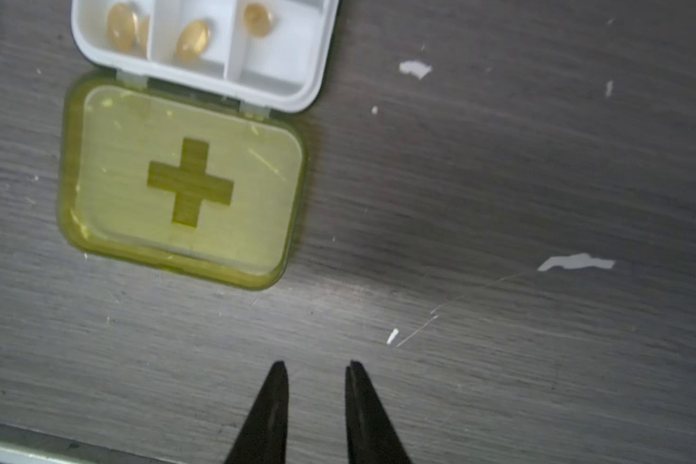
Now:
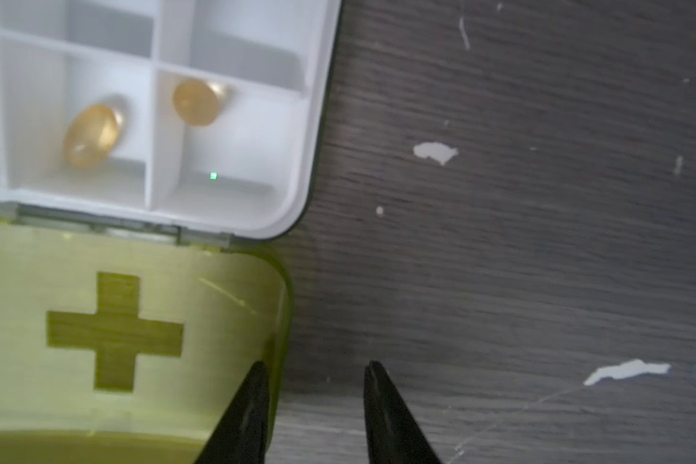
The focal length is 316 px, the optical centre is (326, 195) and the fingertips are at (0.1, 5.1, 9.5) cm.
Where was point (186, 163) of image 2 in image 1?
[246, 62]
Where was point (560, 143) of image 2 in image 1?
[510, 66]
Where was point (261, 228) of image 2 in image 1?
[290, 102]
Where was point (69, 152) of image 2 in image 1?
[179, 49]
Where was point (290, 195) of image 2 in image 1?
[310, 81]
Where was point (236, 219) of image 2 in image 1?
[275, 95]
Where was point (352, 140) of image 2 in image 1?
[356, 57]
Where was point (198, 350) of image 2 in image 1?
[242, 203]
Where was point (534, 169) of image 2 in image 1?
[489, 85]
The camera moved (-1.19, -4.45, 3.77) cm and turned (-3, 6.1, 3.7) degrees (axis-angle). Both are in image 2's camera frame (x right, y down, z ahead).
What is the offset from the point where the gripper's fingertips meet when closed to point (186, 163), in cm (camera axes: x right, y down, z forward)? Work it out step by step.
Same point in image 1: (246, 62)
Lens distortion: small, but non-square pixels can throw off triangulation
Depth ≈ 8.3 cm
Right of the camera = (x - centre x) × depth / focal length = (186 - 326) × 8.3 / 316 = -3.7 cm
Down from the camera = (y - centre y) × depth / focal length = (163 - 195) × 8.3 / 316 = -0.8 cm
Offset = (right, down, depth) - fingertips = (-3.7, -0.8, 8.3) - (0.1, 5.1, 9.5) = (-3.8, -5.9, -1.2) cm
Would closing now pinch that exact spot? no
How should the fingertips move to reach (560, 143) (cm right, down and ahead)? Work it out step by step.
Same point in image 1: (510, 66)
Lens distortion: small
Without the rotation = (510, 66) rotated by (3, -6.1, -3.7) degrees = (462, 43)
Disparity in y = 43 - 143 = -100 px
Pixels from centre = 43 - 195 = -152 px
Depth = (focal length × move down - pixels from centre × move ahead) / disparity = (316 × (-4.45) - (-152) × 3.77) / (-100) = (-1406.2 - (-573.04)) / (-100) = -833.16 / (-100) = 8.3 cm
Right of the camera = (x - centre x) × depth / focal length = (560 - 326) × 8.3 / 316 = 6.1 cm
Down from the camera = (y - centre y) × depth / focal length = (143 - 195) × 8.3 / 316 = -1.4 cm
Offset = (right, down, depth) - fingertips = (6.1, -1.4, 8.3) - (0.1, 5.1, 9.5) = (6.0, -6.5, -1.2) cm
Would closing now pinch that exact spot? no
